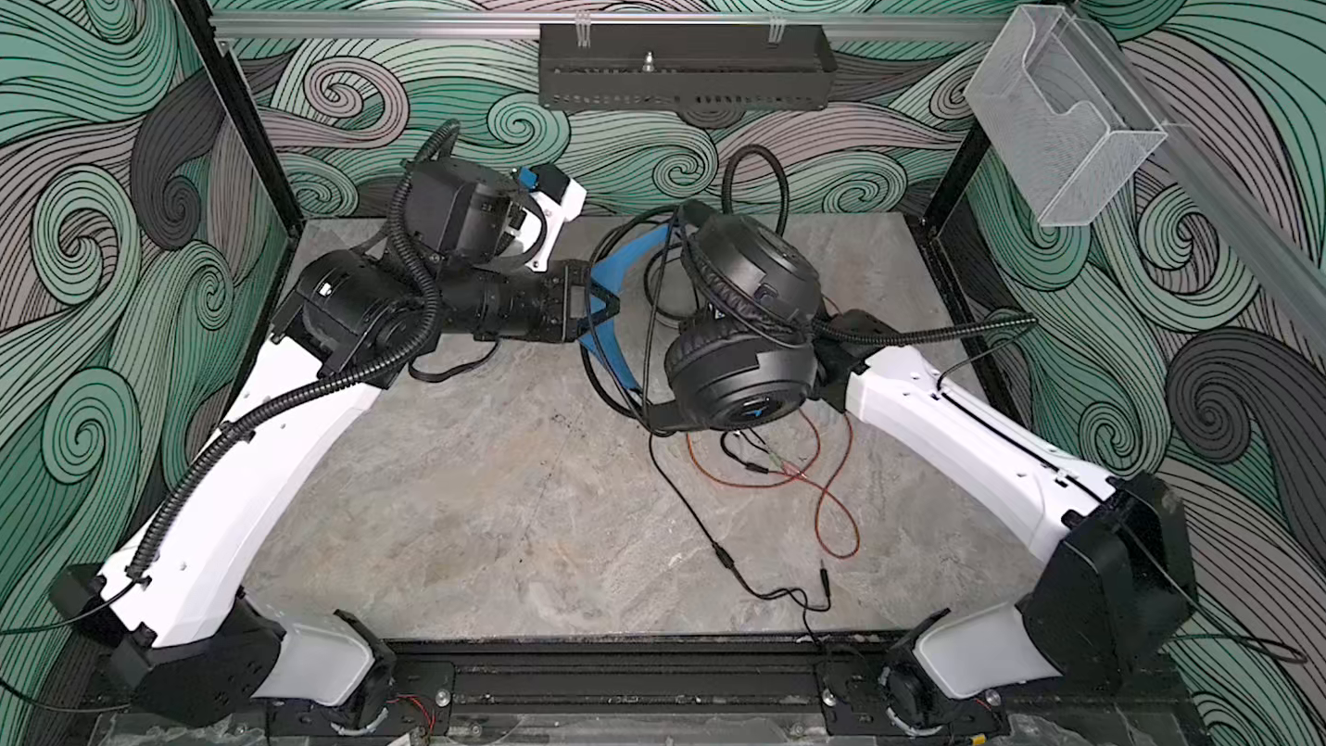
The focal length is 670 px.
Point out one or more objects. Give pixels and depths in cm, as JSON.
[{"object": "black base rail", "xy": [845, 689], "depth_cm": 74.6}, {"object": "black perforated metal tray", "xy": [691, 67], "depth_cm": 98.3}]
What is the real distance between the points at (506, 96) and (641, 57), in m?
0.27
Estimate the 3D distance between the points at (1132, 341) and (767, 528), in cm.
51.4
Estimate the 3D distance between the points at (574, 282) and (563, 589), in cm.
48.9
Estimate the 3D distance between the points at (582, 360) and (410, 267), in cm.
20.0
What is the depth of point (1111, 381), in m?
0.88
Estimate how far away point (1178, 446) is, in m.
0.78
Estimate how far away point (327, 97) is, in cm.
110.0
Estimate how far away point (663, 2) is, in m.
0.98
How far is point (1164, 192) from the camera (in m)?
0.80
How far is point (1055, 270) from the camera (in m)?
0.98
